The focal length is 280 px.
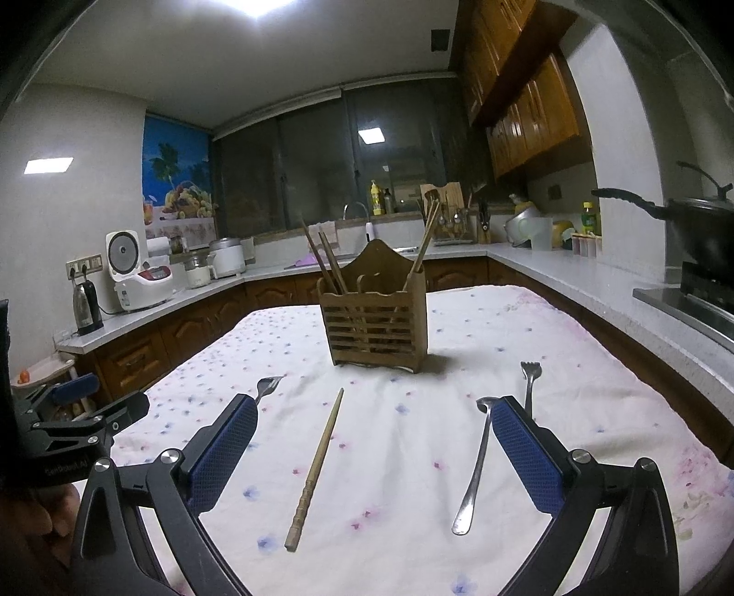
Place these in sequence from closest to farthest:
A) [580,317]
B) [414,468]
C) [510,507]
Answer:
[510,507] → [414,468] → [580,317]

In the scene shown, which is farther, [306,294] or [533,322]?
[306,294]

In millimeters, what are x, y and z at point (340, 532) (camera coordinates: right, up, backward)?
(-23, -159, -161)

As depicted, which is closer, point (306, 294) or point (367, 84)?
point (306, 294)

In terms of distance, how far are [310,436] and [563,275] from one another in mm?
694

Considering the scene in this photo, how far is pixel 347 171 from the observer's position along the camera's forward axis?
201.0cm

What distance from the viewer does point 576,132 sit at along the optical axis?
62.4 centimetres

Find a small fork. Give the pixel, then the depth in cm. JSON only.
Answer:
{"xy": [530, 381], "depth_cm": 30.8}

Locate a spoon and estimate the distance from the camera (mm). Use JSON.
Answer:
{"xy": [475, 468], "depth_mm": 204}

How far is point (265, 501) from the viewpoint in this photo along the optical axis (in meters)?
0.190

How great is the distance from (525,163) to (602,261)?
805 millimetres

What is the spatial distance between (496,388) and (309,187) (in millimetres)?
2212

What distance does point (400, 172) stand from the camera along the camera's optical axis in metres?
1.944

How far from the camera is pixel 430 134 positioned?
182.1 cm

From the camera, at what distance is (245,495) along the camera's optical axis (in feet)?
0.639

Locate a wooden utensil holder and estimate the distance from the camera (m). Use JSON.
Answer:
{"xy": [373, 317], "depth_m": 0.388}

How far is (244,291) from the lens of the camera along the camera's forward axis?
5.375 feet

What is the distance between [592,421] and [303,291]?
1.516 metres

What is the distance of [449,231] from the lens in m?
1.696

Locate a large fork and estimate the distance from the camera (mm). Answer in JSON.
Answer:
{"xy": [268, 385], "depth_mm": 386}

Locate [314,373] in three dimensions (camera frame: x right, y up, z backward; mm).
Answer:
(-87, -89, -416)
